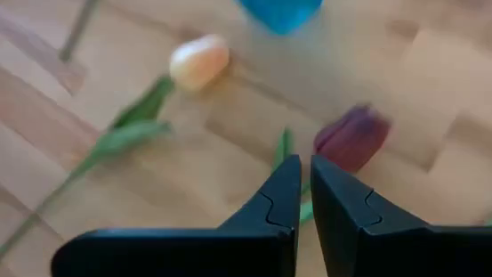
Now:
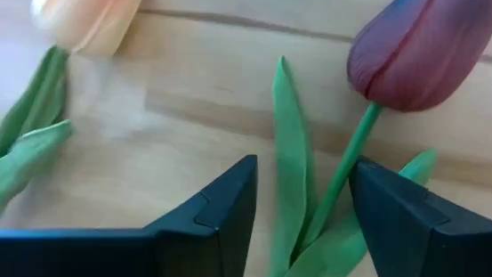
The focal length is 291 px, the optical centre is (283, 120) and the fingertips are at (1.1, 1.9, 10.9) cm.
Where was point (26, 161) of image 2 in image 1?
[135, 136]
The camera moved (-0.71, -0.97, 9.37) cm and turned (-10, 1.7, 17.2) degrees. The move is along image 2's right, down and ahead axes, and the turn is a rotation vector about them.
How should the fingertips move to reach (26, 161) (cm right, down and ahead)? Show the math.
Same point in image 1: (135, 136)
Lens distortion: small
Without the rotation = (135, 136) rotated by (10, -1.7, -17.2) degrees = (129, 131)
Disparity in x = 129 − 26 = 103 px
Pixels from centre = 129 − 283 = -154 px
Depth = (focal length × move right − pixels from centre × move ahead) ÷ disparity = (291 × (-0.71) − (-154) × 9.37) ÷ 103 = (-206.61 − (-1442.98)) ÷ 103 = 1236.37 ÷ 103 = 12.0 cm
Right of the camera ≈ -10.8 cm
Down from the camera ≈ 1.7 cm
From the fingertips = (right, down, depth) − fingertips = (-10.8, 1.7, 12.0) − (1.1, 1.9, 10.9) = (-11.9, -0.2, 1.1) cm
Between the fingers? no
